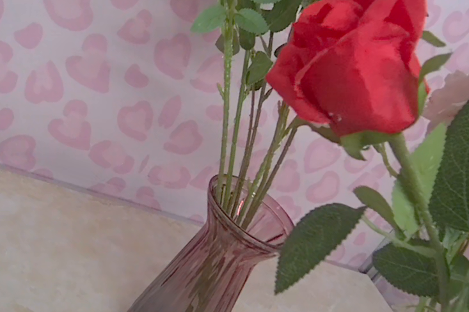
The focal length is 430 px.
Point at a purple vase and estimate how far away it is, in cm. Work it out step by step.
Pixel: (192, 296)
Opposite edges: (167, 265), (233, 308)
Apparent size = √((233 - 167)² + (308 - 265)²) = 79 px
Real size ≈ 7.7 cm
Distance from the camera = focal length · real size / apparent size = 430 · 7.7 / 79 = 41.9 cm
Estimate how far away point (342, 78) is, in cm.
15.5
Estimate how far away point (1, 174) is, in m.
0.605
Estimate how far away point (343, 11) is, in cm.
15.9
